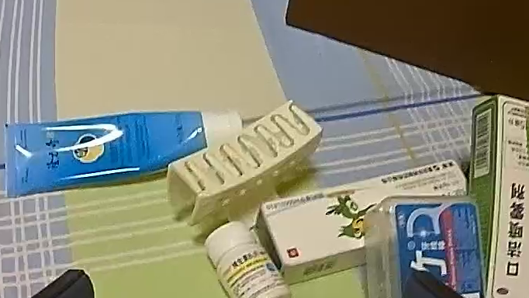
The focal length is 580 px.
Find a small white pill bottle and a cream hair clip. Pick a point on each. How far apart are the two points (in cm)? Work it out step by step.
Small white pill bottle: pixel (251, 272), depth ≈ 27.7 cm
Cream hair clip: pixel (245, 161), depth ≈ 29.9 cm
Offset across the image ≈ 5.3 cm
Depth offset = 29.9 - 27.7 = 2.2 cm
Straight-line distance = √(offset across the image² + depth offset²) = √(5.3² + 2.2²) = 5.7 cm
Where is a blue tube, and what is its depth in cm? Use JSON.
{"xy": [101, 149], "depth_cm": 33.0}
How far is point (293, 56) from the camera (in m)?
0.406
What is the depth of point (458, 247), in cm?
27.2
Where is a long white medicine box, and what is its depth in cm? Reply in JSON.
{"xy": [343, 226], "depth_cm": 30.1}
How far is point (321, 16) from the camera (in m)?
0.408
